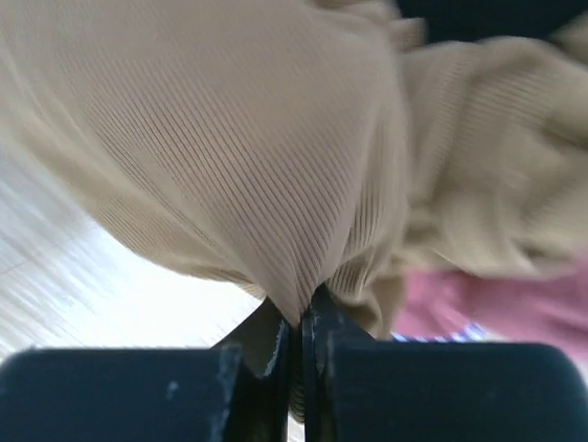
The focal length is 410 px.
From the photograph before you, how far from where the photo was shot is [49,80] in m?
0.141

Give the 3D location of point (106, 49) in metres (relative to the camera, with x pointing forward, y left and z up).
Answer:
(0.138, 0.062, 0.056)

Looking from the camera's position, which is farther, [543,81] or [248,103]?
[543,81]

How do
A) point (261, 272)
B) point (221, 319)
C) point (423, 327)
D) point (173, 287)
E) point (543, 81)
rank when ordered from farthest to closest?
point (221, 319) → point (173, 287) → point (423, 327) → point (543, 81) → point (261, 272)

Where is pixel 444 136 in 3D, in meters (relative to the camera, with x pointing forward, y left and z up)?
(0.168, -0.062, 0.035)

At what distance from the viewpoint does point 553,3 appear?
174 mm

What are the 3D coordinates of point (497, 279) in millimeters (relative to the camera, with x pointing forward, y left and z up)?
(167, -85, -24)

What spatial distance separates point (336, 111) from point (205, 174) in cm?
4.6

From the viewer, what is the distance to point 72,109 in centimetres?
13.7

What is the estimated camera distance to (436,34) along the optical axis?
184mm

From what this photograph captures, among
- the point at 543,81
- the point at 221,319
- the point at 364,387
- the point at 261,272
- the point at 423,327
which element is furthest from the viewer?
the point at 221,319

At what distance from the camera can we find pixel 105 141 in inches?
5.27

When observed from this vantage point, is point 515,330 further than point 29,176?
No

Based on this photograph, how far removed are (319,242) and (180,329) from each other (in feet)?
0.679

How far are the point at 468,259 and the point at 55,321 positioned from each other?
252 millimetres

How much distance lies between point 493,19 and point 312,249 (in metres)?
0.142

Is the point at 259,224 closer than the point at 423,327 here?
Yes

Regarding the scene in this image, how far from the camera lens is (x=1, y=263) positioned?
0.245 m

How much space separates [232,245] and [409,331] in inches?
5.62

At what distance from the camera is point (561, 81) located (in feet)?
0.504

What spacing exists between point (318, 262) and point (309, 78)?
0.194 ft

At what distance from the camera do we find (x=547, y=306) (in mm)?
161

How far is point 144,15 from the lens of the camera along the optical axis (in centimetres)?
13.8
